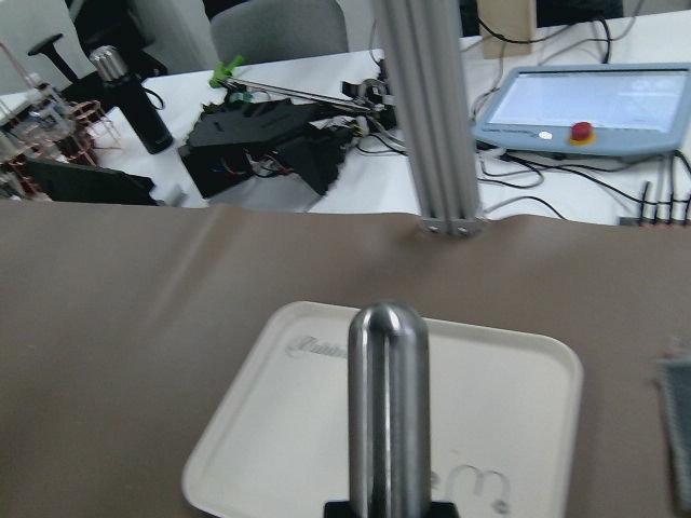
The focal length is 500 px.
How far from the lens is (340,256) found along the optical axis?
0.596 meters

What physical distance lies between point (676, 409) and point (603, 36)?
33.78 inches

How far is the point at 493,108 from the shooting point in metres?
0.858

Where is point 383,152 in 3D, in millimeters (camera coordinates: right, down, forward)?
(68, -192, 915)

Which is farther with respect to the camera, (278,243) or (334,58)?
(334,58)

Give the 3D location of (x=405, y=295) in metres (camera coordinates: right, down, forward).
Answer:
(0.062, 0.040, 0.525)

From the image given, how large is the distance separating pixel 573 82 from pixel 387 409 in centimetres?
88.4

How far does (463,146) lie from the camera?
48.2 cm

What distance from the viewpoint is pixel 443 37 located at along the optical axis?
15.96 inches

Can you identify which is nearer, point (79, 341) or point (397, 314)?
point (397, 314)

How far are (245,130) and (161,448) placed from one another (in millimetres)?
550

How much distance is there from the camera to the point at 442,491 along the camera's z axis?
38.2cm

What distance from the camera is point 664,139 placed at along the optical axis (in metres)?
0.682

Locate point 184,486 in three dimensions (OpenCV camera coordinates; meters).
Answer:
(-0.143, 0.201, 0.437)

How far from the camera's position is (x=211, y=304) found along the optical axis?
0.607 metres

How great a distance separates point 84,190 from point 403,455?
98.5cm

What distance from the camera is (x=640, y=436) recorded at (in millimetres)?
367

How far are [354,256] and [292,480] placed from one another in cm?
25.8

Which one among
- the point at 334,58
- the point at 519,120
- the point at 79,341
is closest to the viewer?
the point at 79,341

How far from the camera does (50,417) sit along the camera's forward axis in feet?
1.830

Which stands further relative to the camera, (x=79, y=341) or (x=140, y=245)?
(x=140, y=245)

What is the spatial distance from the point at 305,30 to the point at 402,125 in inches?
38.98

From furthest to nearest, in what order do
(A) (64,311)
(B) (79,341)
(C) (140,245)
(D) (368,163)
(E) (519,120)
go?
(D) (368,163) → (E) (519,120) → (C) (140,245) → (A) (64,311) → (B) (79,341)
